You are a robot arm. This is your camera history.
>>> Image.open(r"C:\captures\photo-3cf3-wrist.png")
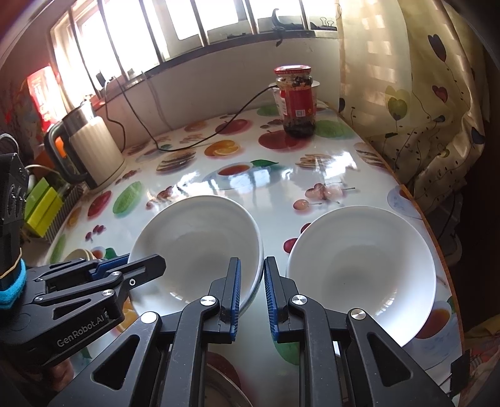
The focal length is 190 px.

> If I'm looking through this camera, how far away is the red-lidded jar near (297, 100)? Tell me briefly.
Maybe 28.4 centimeters.
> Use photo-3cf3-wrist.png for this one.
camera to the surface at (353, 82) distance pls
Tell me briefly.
Looks like 32.7 centimeters.
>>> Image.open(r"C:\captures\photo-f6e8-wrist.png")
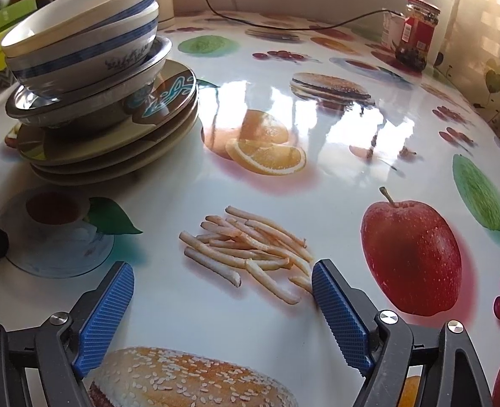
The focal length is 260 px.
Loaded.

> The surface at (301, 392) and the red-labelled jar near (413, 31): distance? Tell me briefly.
approx 51.0 centimeters
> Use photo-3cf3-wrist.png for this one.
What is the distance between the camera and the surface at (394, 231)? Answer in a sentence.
Its depth is about 11.8 centimeters.
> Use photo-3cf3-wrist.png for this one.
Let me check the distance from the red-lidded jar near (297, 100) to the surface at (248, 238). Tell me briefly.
27.0 centimeters
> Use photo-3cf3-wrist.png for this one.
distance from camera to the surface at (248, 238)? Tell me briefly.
About 13.6 centimeters.
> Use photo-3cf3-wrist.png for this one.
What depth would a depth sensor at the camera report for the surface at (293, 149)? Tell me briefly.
31.3 centimeters or so.
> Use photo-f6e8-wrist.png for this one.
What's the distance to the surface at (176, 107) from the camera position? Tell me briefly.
Roughly 14.7 centimeters.
